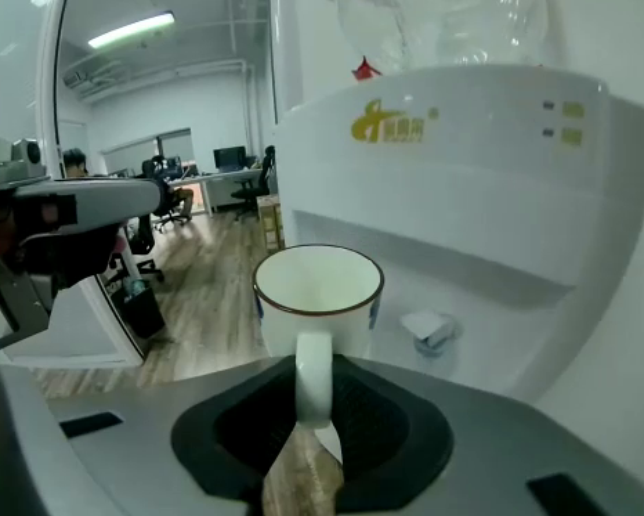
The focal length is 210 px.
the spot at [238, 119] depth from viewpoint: 339.4cm
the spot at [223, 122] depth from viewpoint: 333.0cm
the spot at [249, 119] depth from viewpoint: 344.0cm
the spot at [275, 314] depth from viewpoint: 10.5cm
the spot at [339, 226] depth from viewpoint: 20.2cm
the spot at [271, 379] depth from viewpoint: 7.9cm
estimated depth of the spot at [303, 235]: 24.6cm
